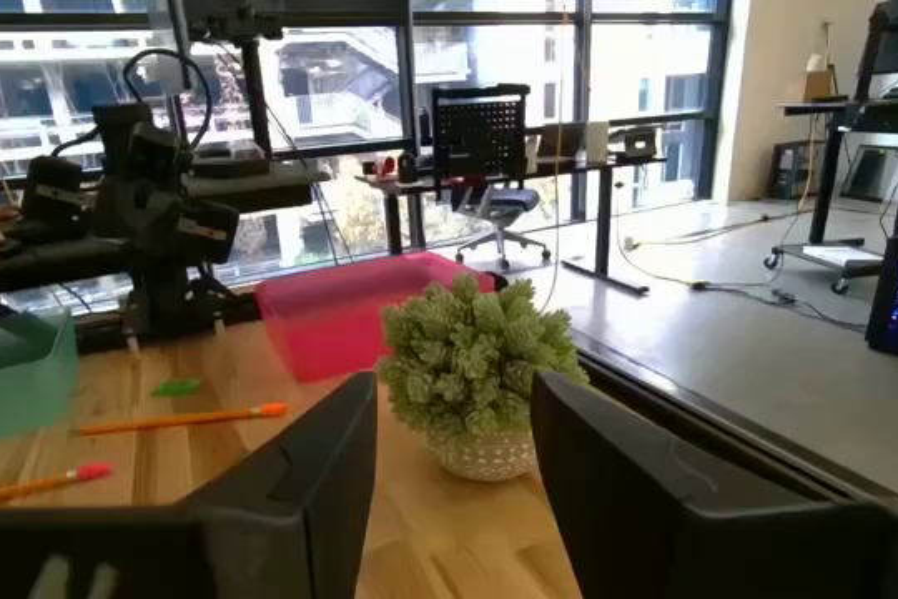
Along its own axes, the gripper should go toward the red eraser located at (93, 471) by 266 millimeters to the left and 225 millimeters down.
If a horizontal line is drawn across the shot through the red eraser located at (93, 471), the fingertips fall above it.
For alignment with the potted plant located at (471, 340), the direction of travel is right.
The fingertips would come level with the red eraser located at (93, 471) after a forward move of 259 millimeters.
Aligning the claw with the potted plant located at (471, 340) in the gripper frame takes 29 millimeters to the right and 94 millimeters down.
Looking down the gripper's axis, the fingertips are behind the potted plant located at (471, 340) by 229 millimeters.
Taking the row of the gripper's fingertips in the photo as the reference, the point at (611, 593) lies below it.
